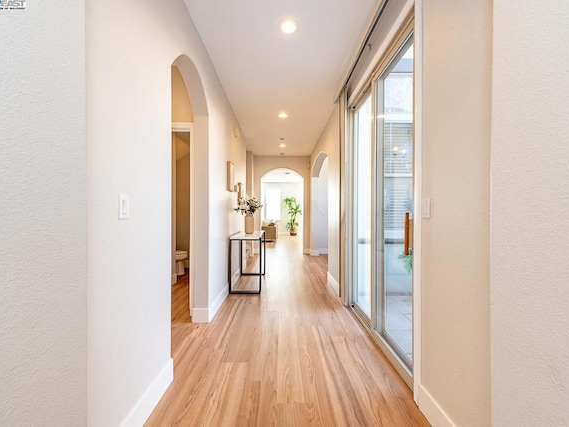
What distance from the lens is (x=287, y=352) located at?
7.55ft

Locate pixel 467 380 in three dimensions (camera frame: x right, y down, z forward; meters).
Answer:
(0.77, 0.70, 1.23)

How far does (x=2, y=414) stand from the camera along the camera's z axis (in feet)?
2.34

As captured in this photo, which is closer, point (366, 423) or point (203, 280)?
point (366, 423)

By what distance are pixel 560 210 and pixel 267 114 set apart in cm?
443

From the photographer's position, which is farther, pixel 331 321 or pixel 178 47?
pixel 331 321

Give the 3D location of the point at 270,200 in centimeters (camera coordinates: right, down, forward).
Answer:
(-68, -63, 1420)

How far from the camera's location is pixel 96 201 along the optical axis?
3.84ft

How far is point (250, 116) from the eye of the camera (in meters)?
4.87

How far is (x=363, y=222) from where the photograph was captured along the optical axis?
321 cm

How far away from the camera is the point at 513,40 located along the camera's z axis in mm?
912

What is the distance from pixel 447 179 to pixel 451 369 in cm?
88

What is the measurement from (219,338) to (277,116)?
3.60 meters

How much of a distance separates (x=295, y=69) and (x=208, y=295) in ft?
8.53

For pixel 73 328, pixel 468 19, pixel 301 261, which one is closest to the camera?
pixel 73 328

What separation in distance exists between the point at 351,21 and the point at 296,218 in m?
11.7

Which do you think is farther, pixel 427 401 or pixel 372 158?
pixel 372 158

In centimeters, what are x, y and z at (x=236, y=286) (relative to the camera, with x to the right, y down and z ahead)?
(-72, 109, 438)

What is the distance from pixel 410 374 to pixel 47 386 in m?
1.84

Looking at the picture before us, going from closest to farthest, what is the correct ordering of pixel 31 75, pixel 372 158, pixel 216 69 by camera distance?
1. pixel 31 75
2. pixel 372 158
3. pixel 216 69

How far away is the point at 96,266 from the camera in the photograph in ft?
3.82

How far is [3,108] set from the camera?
28.5 inches

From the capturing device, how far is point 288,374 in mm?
1983
